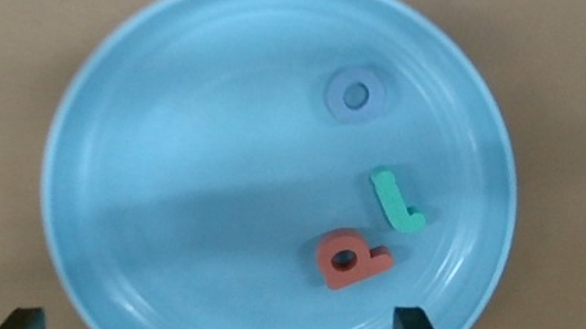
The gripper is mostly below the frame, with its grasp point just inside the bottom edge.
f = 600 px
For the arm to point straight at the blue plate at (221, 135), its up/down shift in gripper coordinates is 36 millimetres up.
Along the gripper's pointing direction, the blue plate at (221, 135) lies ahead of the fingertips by 103 millimetres.
